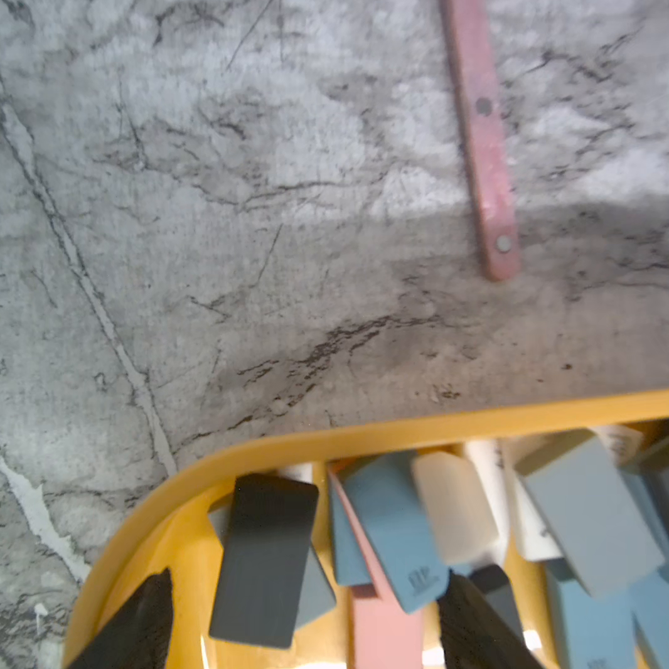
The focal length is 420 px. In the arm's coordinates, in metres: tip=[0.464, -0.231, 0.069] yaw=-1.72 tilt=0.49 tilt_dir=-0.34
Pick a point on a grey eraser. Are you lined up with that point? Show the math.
Grey eraser: pixel (318, 599)
Spot straight below the gripper: (293, 563)
Offset right in the image ≈ 0.009 m
Offset up in the image ≈ -0.017 m
Image right, in the arm's axes = (cos(yaw), sin(yaw)) = (cos(-1.72), sin(-1.72)) = (-0.149, -0.989)
Image up, in the arm's axes = (-sin(yaw), cos(yaw)) = (0.989, -0.149)
Move = offset right × image right + offset up × image up = 0.009 × (-0.149, -0.989) + (-0.017) × (0.989, -0.149) = (-0.018, -0.006) m
New position = tip + move = (0.464, -0.231) + (-0.018, -0.006) = (0.446, -0.237) m
Distance to move = √((-0.018)² + (-0.006)²) = 0.019 m
Lined up (within 0.02 m)? 0.019 < 0.02, so yes
